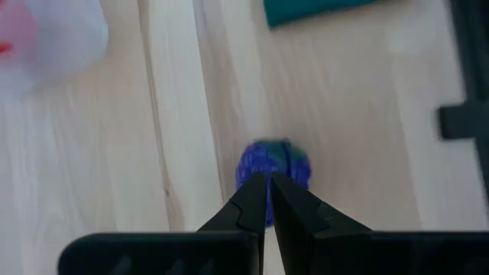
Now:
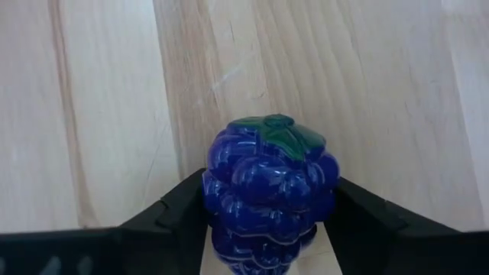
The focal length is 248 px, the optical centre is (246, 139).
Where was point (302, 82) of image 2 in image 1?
[290, 106]
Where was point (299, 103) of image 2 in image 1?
[288, 119]
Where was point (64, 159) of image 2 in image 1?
[156, 154]
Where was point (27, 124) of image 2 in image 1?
[137, 135]
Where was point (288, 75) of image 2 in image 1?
[281, 102]
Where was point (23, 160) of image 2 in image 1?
[136, 154]
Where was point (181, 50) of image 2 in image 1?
[217, 89]
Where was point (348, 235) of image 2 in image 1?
on the gripper
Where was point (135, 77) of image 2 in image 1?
[192, 107]
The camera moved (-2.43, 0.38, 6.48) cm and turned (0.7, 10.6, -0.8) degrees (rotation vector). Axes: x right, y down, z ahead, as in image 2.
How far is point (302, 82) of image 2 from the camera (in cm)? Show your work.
Same point in image 1: (290, 106)
Lens distortion: small
With the camera's turn undone = (290, 106) rotated by (-0.7, -10.6, 0.8) degrees = (244, 110)
Parallax in x = 244 − 302 = -58 px
Pixels from centre = 244 − 246 = -2 px
Depth = (focal length × move right − pixels from centre × move ahead) ÷ parallax = (248 × (-2.43) − (-2) × 6.48) ÷ (-58) = (-602.64 − (-12.96)) ÷ (-58) = -589.68 ÷ (-58) = 10.2 cm
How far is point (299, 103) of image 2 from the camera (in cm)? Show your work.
Same point in image 1: (288, 119)
Lens distortion: small
With the camera's turn undone = (288, 119) rotated by (-0.7, -10.6, 0.8) degrees = (242, 123)
Parallax in x = 242 − 299 = -57 px
Pixels from centre = 242 − 246 = -4 px
Depth = (focal length × move right − pixels from centre × move ahead) ÷ parallax = (248 × (-2.43) − (-4) × 6.48) ÷ (-57) = (-602.64 − (-25.92)) ÷ (-57) = -576.72 ÷ (-57) = 10.1 cm
